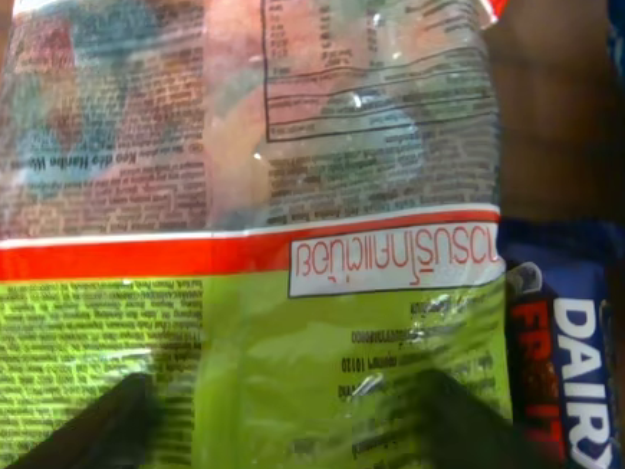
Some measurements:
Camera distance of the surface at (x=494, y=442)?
The depth is 6.9 centimeters.
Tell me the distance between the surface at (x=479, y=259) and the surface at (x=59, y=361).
~8.8 centimeters
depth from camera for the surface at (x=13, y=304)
Close to 9.9 centimeters.
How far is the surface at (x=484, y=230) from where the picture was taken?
It's roughly 9.3 centimeters from the lens.
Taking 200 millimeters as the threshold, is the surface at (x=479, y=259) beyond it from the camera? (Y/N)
N.
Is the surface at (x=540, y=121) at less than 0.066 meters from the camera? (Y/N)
N.
